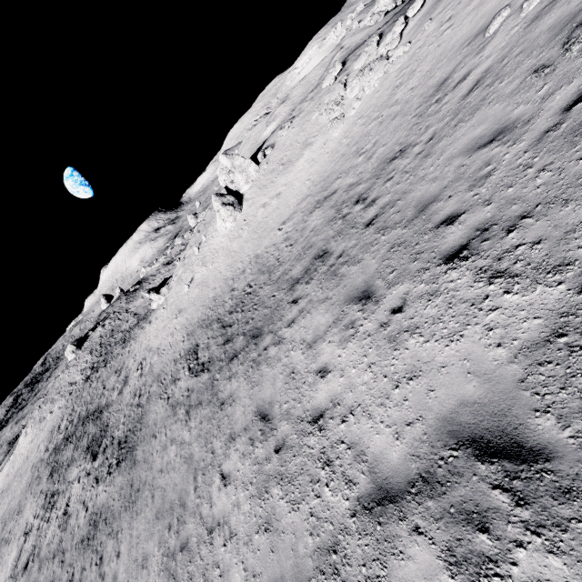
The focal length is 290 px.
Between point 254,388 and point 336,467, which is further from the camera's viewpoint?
point 254,388

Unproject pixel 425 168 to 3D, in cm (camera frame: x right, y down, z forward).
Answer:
(359, -327, 779)

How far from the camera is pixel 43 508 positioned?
71.3ft

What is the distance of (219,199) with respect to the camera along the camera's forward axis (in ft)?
78.5

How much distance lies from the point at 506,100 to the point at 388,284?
14.9ft

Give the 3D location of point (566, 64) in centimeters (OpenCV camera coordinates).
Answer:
(483, -399, 511)

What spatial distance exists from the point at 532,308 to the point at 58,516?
26743 mm

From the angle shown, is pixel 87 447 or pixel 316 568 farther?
pixel 87 447

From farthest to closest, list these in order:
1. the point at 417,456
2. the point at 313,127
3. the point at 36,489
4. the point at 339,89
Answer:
1. the point at 36,489
2. the point at 313,127
3. the point at 339,89
4. the point at 417,456

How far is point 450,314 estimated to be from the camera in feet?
15.0

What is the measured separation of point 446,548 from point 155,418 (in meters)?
16.5

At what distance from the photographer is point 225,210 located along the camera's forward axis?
23.4m

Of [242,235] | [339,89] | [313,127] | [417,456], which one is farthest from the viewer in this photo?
[242,235]

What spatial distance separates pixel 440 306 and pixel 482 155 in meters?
3.53

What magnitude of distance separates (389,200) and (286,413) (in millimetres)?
6638

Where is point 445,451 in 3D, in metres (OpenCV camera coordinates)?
(1.92, 2.00, 3.62)

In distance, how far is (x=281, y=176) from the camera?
69.2 feet

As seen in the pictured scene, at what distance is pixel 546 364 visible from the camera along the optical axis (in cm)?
314

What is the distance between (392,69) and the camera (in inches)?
556

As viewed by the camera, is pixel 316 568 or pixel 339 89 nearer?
pixel 316 568

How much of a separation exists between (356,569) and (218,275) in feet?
66.2

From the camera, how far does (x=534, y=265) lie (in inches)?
150

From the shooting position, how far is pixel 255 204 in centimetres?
2264
